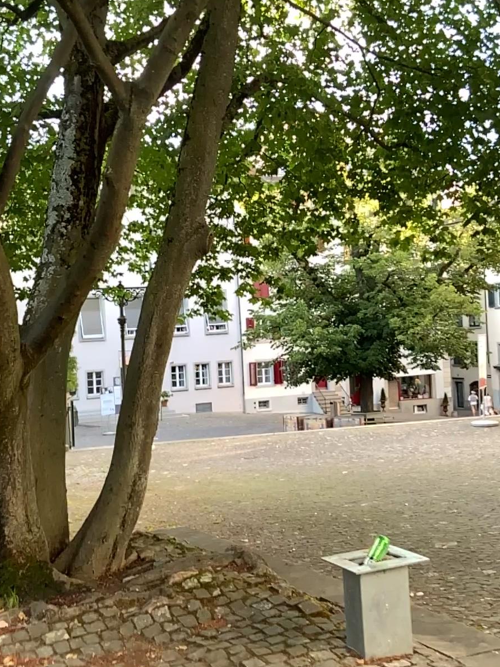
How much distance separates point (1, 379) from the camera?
186 inches

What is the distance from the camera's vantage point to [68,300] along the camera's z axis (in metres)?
4.48

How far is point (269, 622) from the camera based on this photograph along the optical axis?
168 inches

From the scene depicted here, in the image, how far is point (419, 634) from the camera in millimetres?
4188

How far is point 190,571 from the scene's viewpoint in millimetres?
5012

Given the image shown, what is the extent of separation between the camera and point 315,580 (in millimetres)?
4894

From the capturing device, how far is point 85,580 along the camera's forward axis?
4884 millimetres

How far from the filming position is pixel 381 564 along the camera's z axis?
157 inches
